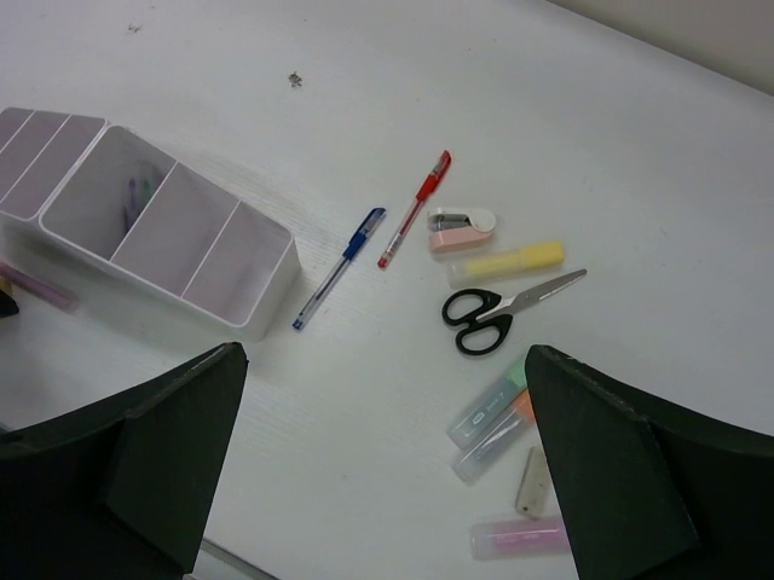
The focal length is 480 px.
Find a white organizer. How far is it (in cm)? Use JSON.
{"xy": [74, 180], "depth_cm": 33.5}
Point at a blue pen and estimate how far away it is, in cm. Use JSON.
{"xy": [377, 214], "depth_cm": 48.2}
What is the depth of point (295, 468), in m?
0.408
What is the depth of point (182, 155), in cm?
49.4
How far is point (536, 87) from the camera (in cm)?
54.6
